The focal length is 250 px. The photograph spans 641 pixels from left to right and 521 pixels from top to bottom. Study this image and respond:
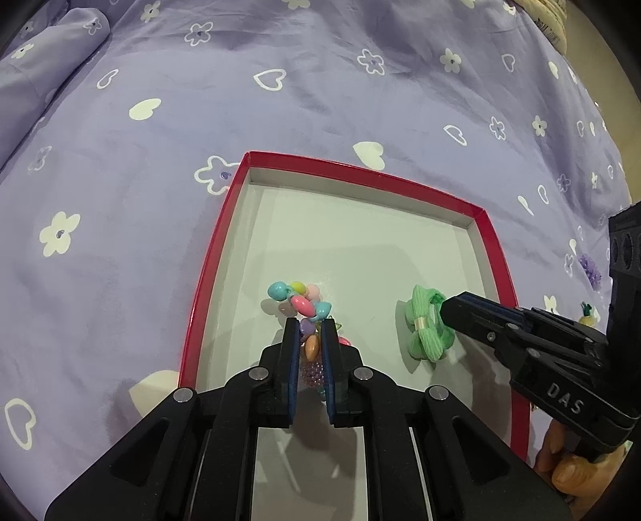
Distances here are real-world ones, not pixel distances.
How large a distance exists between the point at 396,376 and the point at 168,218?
0.172 meters

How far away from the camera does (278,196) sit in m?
0.173

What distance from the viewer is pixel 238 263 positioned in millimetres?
142

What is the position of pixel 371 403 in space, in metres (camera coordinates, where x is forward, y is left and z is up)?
(0.064, -0.018, -0.042)

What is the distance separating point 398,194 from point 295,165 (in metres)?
0.083

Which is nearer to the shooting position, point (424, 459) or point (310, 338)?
point (424, 459)

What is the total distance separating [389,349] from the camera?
5.32 inches

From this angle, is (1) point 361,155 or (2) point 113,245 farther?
(1) point 361,155

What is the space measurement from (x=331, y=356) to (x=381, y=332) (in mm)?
63

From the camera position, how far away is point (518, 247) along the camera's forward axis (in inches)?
8.14

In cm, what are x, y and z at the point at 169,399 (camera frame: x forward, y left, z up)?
(6.0, 4.4, -4.3)

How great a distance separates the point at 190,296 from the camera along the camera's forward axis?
125mm

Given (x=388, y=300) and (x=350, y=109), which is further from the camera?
(x=350, y=109)

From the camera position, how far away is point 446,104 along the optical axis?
10.37 inches

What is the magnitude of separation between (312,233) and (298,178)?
1.73 inches

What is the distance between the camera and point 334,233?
0.167m

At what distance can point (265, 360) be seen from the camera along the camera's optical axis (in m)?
0.089
